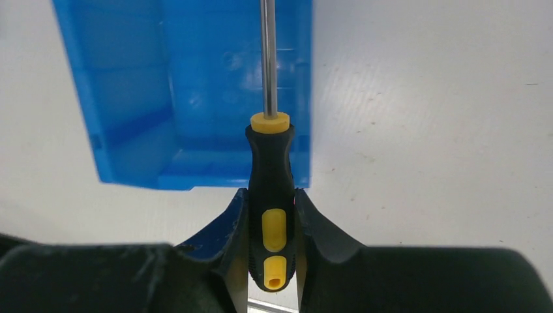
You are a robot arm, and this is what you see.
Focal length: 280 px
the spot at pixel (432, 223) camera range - 32 cm.
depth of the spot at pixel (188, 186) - 27 cm.
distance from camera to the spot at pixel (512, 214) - 31 cm.
